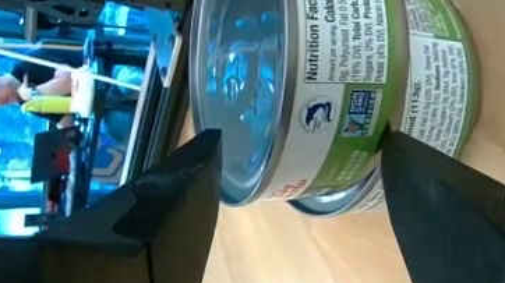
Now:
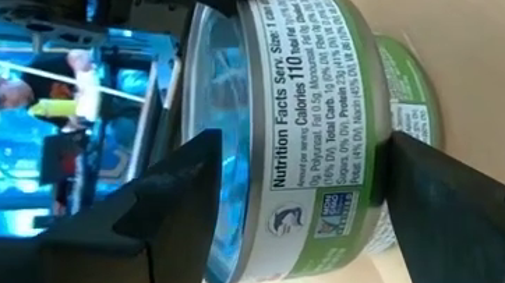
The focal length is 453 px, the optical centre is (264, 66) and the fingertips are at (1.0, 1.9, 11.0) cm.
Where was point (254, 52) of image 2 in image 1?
out of view
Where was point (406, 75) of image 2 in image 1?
[440, 12]
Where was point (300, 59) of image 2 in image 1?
out of view
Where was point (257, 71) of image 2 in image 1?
out of view
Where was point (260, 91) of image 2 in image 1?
out of view
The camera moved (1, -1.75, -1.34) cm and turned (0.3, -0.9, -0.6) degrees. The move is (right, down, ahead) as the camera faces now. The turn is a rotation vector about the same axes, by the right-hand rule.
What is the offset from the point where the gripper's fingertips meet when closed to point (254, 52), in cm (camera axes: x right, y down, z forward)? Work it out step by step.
In image 1: out of view, so can't triangulate
Depth by eye ≈ 9.7 cm
Right of the camera = (x - centre x) * depth / focal length = (254 - 264) * 9.7 / 453 = -0.2 cm
Down from the camera = (y - centre y) * depth / focal length = (52 - 66) * 9.7 / 453 = -0.3 cm
From the fingertips = (right, down, depth) - fingertips = (-0.2, -0.3, 9.7) - (1.0, 1.9, 11.0) = (-1.2, -2.2, -1.3) cm
Between the fingers? no
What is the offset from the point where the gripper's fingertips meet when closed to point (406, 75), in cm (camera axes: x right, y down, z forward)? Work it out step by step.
In image 1: (440, 12)
Lens distortion: small
Corrected for the turn = (440, 12) rotated by (-0.3, 0.9, 0.6) degrees = (449, 16)
Parallax in y = 16 - 75 = -59 px
Pixels from centre = 16 - 66 = -50 px
Depth = (focal length * move down - pixels from centre * move ahead) / parallax = (453 * (-1.75) - (-50) * (-1.34)) / (-59) = (-792.75 - 67) / (-59) = -859.75 / (-59) = 14.6 cm
Right of the camera = (x - centre x) * depth / focal length = (406 - 264) * 14.6 / 453 = 4.6 cm
Down from the camera = (y - centre y) * depth / focal length = (75 - 66) * 14.6 / 453 = 0.3 cm
From the fingertips = (right, down, depth) - fingertips = (4.6, 0.3, 14.6) - (1.0, 1.9, 11.0) = (3.6, -1.6, 3.6) cm
Between the fingers? no
